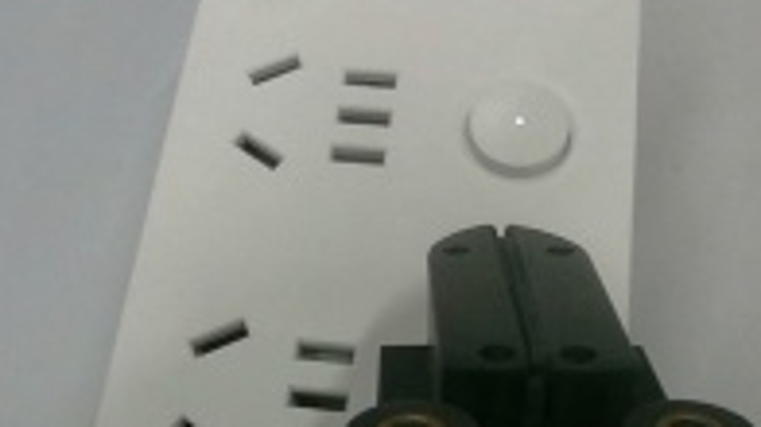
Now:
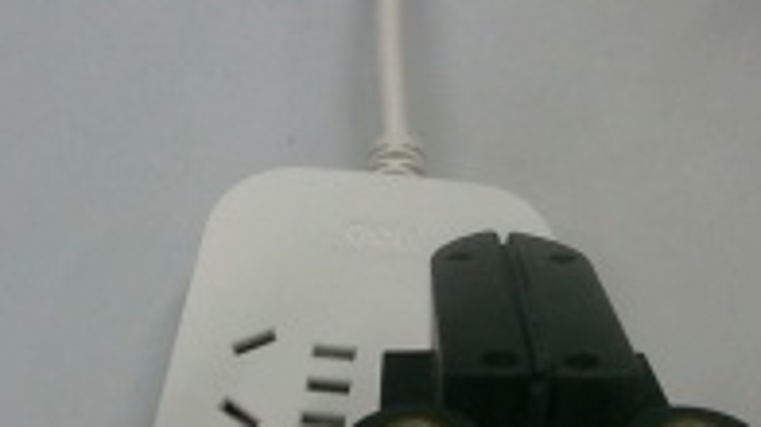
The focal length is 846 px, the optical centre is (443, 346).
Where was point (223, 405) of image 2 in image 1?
[239, 146]
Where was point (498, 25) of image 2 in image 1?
out of view
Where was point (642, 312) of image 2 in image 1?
[739, 65]
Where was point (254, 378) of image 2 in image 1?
[275, 114]
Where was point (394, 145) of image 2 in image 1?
out of view
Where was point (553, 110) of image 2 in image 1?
out of view
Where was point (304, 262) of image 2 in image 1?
out of view
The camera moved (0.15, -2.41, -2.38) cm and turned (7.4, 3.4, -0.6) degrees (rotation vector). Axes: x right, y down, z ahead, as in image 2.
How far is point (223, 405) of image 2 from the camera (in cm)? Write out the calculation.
Match in image 1: (239, 146)
Lens distortion: small
Without the rotation = (239, 146) rotated by (-7.4, -3.4, 0.6) degrees = (192, 254)
Shift in y = 254 − 405 = -151 px
Pixels from centre = 254 − 346 = -92 px
Depth = (focal length × move down − pixels from centre × move ahead) ÷ shift = (846 × (-2.41) − (-92) × (-2.38)) ÷ (-151) = (-2038.86 − 218.96) ÷ (-151) = -2257.82 ÷ (-151) = 15.0 cm
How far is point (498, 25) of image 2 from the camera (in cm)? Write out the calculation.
Match in image 1: out of view, so can't triangulate
Depth ≈ 23.1 cm
